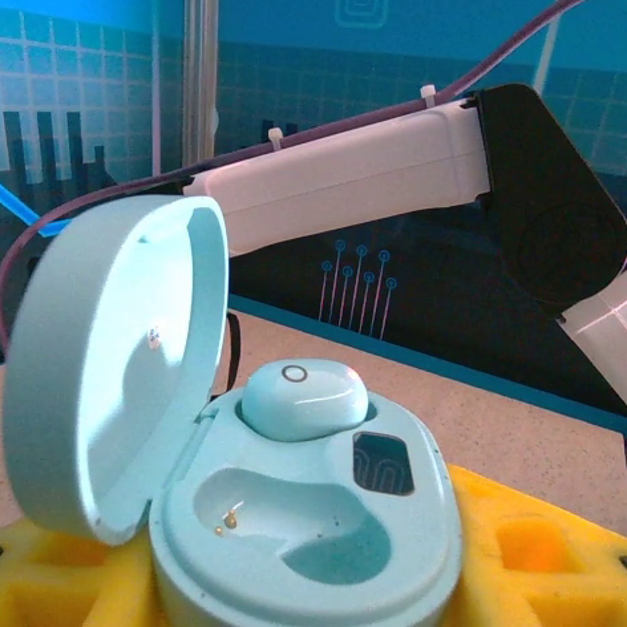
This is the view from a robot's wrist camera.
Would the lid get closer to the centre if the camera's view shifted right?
No
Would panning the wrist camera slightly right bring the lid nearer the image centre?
No
